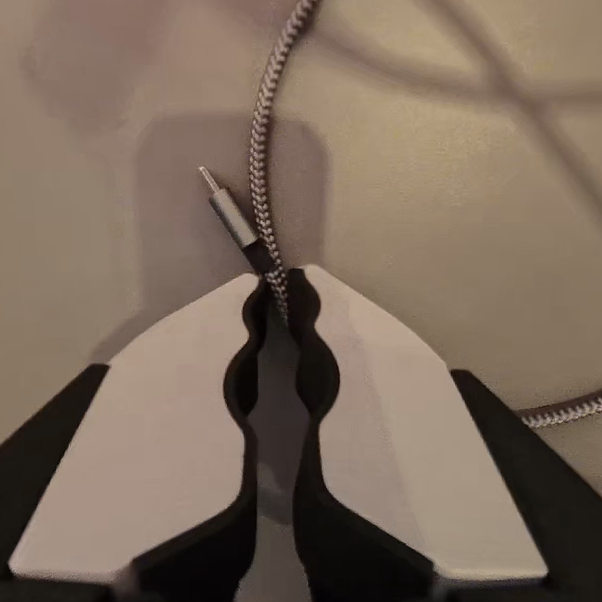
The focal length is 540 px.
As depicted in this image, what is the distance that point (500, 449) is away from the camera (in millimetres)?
80

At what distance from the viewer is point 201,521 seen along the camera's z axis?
0.221 ft

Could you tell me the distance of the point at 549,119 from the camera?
13.2 centimetres

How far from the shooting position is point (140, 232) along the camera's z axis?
14.5 centimetres

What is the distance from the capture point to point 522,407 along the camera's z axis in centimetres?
15.2

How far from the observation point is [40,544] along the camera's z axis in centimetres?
6.4

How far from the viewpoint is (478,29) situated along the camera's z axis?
12.8 cm
